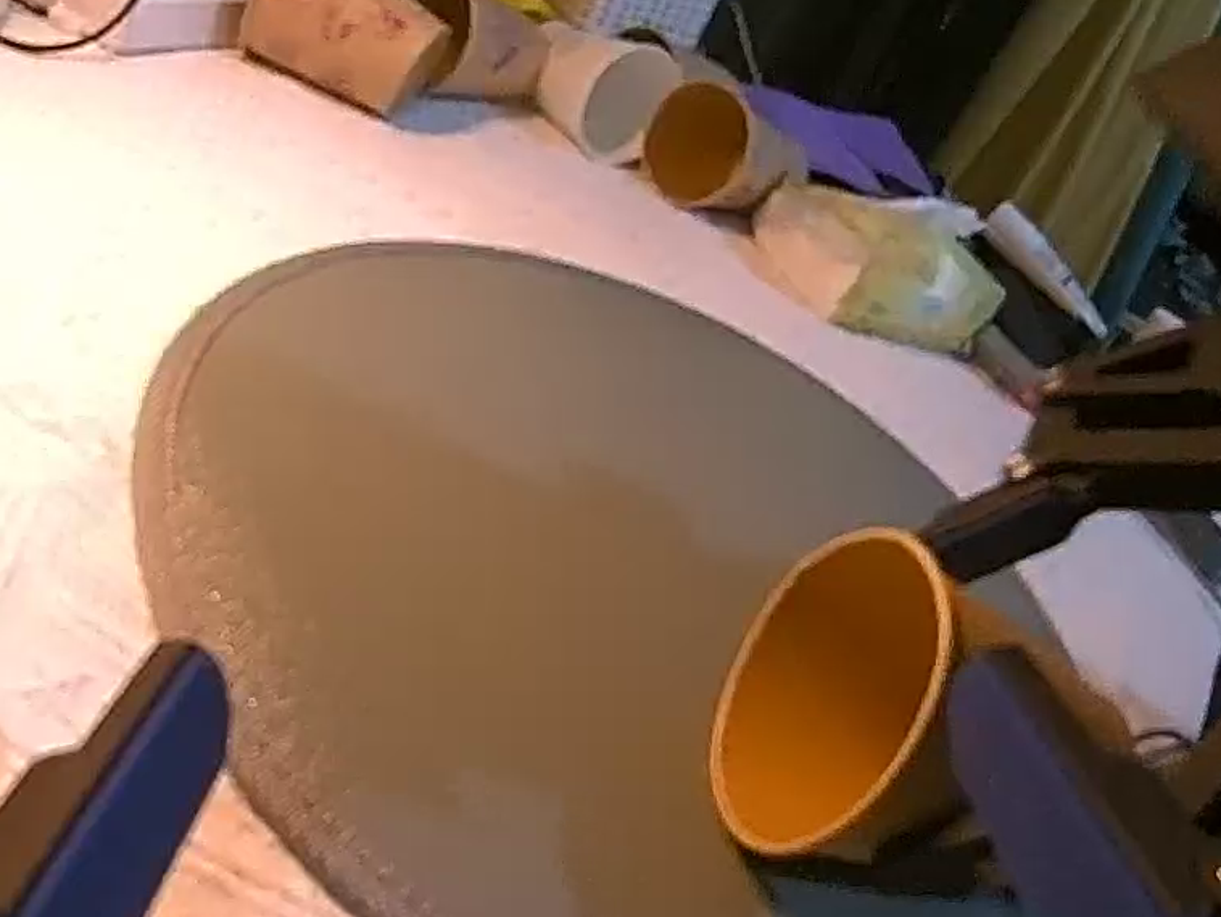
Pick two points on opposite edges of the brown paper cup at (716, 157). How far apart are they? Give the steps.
Physical size ≈ 7.9 cm
Endpoints: (662, 106), (762, 200)
Size in pixels = √((762 − 662)² + (200 − 106)²) = 137 px
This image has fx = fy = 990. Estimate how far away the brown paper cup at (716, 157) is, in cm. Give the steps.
Distance = focal length × physical size ÷ size in pixels = 990 × 7.9 ÷ 137 = 57.1 cm
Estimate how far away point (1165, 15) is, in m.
1.072
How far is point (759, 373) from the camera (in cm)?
39.7
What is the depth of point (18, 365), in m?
0.208
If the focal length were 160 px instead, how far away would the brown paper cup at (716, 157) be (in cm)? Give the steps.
Distance = focal length × physical size ÷ size in pixels = 160 × 7.9 ÷ 137 = 9.2 cm
